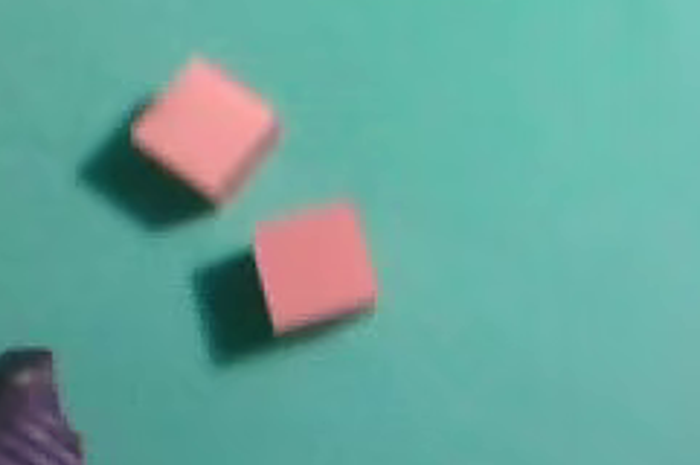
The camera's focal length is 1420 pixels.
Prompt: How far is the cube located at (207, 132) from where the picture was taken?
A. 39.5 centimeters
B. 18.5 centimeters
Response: A

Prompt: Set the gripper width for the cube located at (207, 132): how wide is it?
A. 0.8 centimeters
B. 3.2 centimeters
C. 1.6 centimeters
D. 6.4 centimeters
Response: B

